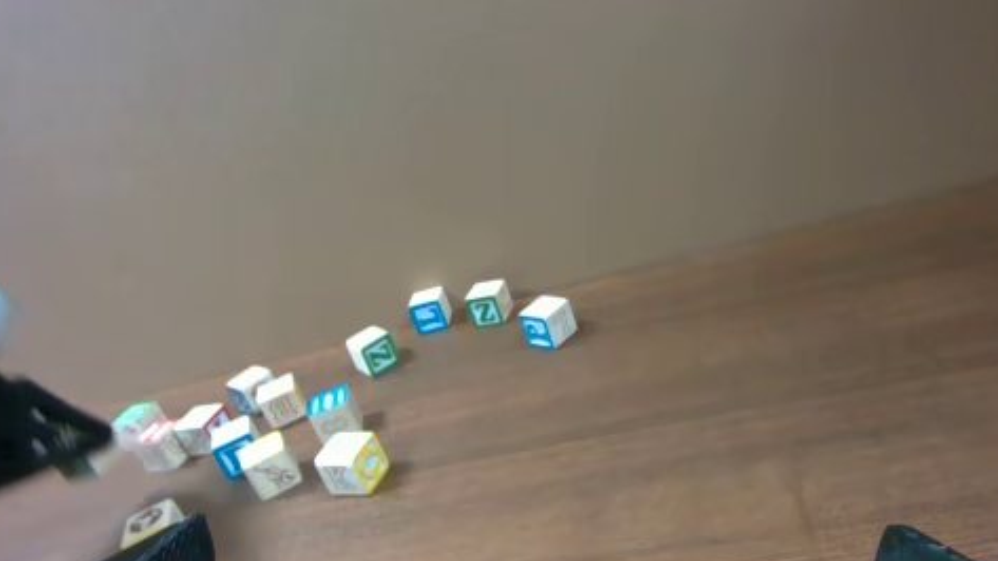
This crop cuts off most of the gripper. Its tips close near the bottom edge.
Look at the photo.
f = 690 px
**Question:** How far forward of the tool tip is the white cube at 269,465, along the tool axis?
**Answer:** 11.8 in

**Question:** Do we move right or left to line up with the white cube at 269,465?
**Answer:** left

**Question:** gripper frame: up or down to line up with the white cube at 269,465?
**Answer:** down

